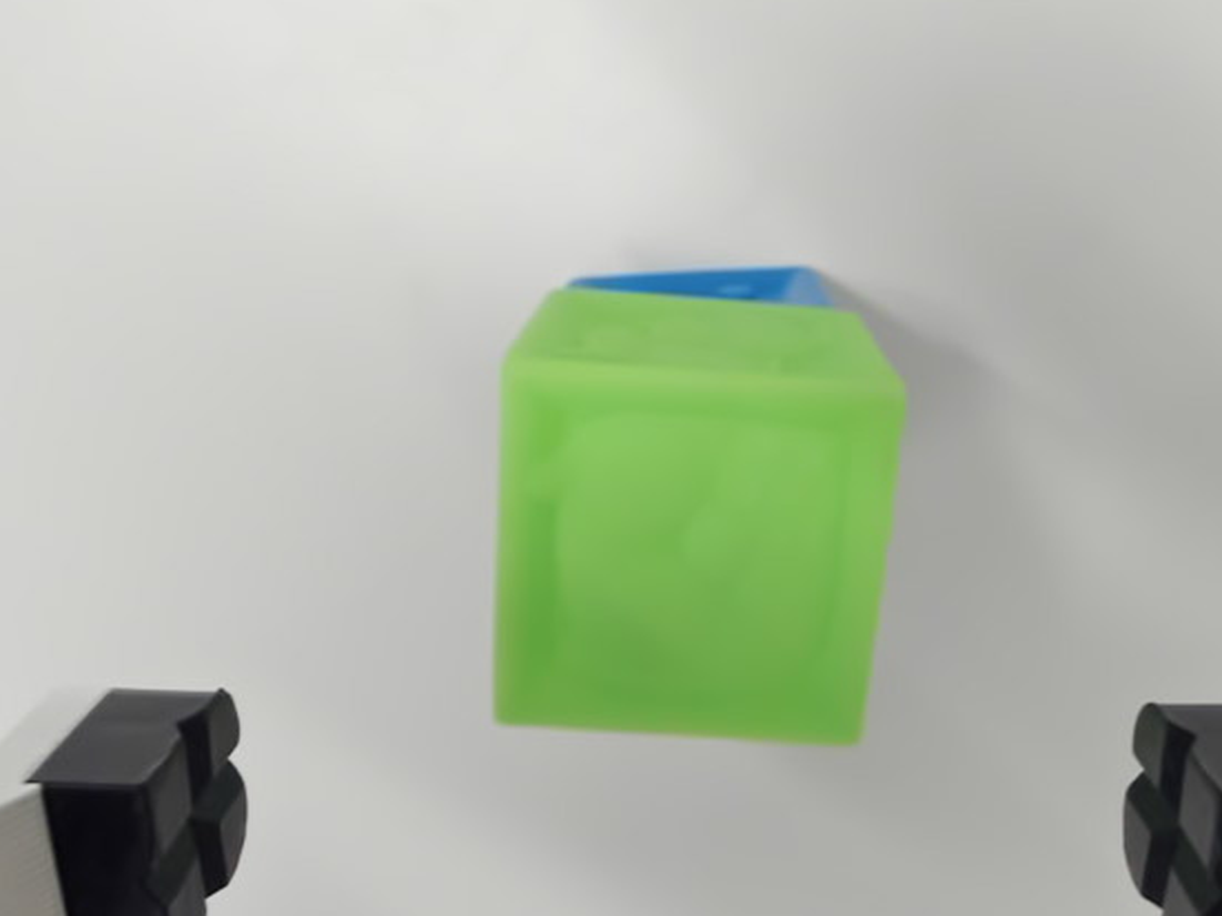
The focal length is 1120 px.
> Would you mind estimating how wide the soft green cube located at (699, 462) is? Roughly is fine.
0.05 m
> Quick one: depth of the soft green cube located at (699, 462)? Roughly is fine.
0.15 m
